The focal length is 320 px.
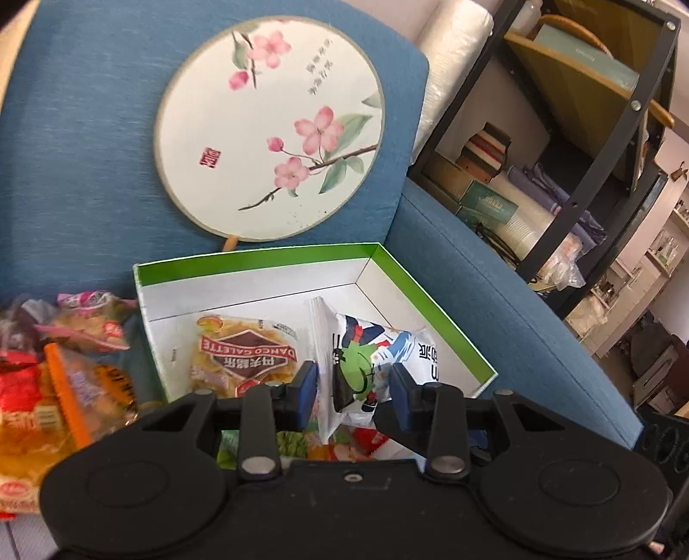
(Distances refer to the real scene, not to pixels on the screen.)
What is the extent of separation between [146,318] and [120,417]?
0.217ft

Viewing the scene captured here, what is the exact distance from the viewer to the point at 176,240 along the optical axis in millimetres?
250

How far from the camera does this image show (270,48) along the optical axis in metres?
0.177

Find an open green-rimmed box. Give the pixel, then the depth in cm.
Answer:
[259,263], 28.6 cm

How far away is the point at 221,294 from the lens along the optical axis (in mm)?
277

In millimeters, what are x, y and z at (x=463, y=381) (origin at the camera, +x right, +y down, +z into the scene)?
(120, 94, 325)

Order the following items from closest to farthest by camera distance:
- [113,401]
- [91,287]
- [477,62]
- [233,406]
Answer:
[233,406]
[113,401]
[91,287]
[477,62]

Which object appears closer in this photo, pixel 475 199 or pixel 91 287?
pixel 91 287

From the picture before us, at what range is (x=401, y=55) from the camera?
0.302 meters

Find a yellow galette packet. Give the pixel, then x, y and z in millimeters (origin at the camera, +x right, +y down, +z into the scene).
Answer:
[245,353], at (-85, 45, 238)

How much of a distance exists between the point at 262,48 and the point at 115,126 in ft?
0.409

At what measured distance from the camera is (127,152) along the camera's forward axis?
182 millimetres

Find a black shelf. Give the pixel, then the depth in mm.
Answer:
[594, 142], 549 mm

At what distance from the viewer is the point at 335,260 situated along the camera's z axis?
0.358 m

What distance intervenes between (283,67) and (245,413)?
9.25 inches

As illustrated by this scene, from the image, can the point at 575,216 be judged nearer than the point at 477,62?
Yes

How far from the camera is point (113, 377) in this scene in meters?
0.153

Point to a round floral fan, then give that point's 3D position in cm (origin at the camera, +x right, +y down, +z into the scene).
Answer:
(271, 129), at (-6.6, -13.2, 22.5)

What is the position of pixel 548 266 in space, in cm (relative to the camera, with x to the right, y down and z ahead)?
(39.1, -5.8, 55.5)

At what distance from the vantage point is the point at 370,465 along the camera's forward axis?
61 mm

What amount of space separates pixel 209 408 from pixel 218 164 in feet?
0.673

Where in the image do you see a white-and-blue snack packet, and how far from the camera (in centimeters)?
[370,358], 14.7 centimeters
